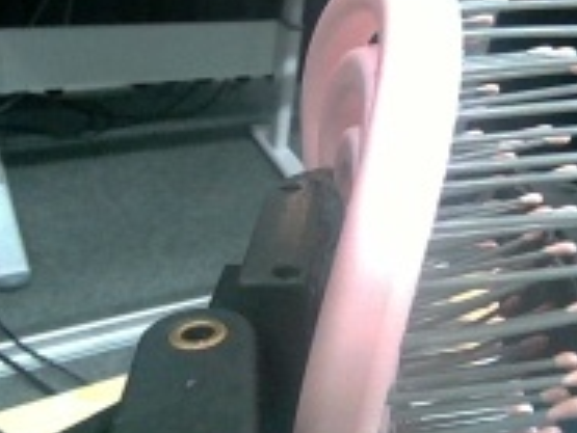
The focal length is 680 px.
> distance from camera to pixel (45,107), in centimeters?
About 203.5 cm
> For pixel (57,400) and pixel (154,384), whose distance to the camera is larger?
Pixel (57,400)
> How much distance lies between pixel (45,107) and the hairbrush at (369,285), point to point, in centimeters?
About 211.9 cm
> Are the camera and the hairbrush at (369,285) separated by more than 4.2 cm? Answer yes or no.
Yes
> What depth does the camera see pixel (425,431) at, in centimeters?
About 8.3 cm
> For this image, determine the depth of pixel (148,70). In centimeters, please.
About 171.0 cm
